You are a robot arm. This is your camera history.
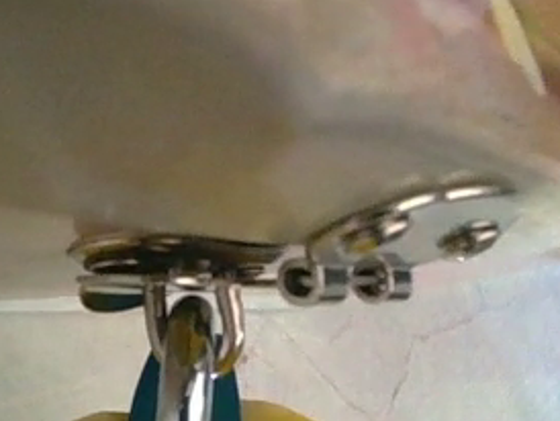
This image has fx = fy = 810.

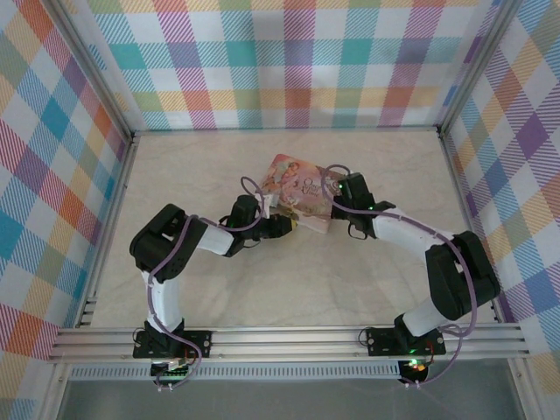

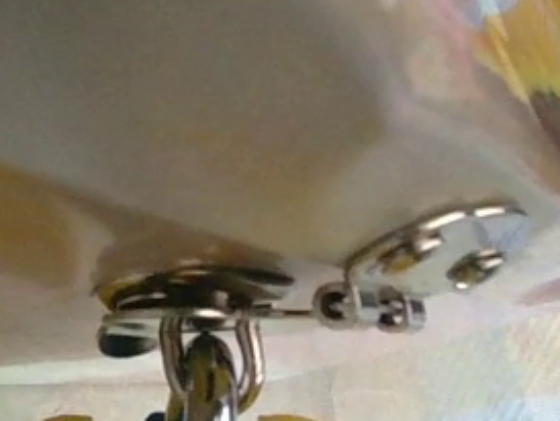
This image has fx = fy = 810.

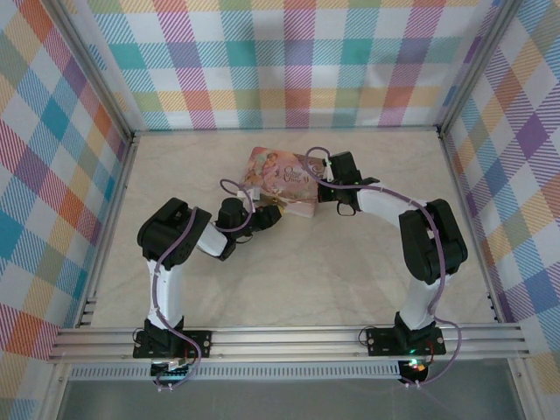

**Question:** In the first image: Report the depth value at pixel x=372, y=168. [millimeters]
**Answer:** 63

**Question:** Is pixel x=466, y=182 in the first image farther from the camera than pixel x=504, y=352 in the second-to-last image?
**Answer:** Nope

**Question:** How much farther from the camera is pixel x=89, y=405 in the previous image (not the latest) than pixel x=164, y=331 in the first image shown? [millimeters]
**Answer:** 56

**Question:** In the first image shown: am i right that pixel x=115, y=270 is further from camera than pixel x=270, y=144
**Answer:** Yep

